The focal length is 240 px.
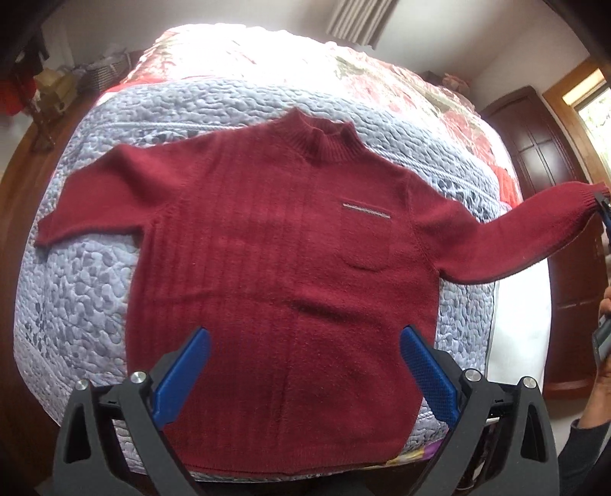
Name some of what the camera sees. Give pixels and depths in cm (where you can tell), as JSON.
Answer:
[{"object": "grey quilt", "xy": [84, 275]}, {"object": "red sweater", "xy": [275, 267], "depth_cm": 30.6}]

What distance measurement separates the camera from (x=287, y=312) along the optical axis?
0.967ft

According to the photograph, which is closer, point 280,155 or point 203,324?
point 203,324

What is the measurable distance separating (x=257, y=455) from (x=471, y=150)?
1.292 meters

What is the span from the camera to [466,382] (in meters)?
0.064

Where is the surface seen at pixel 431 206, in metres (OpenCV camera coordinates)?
(0.232, -0.098, 0.379)

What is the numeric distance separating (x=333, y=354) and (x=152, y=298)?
0.824 ft

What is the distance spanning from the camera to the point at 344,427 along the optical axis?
0.285m

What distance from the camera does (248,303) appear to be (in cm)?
28.6

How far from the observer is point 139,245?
26.2 centimetres

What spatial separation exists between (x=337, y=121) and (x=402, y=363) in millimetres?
429

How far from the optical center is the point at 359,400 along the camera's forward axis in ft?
0.969

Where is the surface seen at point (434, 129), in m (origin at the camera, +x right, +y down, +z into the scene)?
(0.582, -0.586, 0.817)

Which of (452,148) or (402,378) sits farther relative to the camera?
(452,148)

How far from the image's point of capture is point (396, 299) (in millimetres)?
338

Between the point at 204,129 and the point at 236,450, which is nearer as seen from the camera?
the point at 236,450

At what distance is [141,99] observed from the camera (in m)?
0.299

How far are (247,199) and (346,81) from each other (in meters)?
0.854
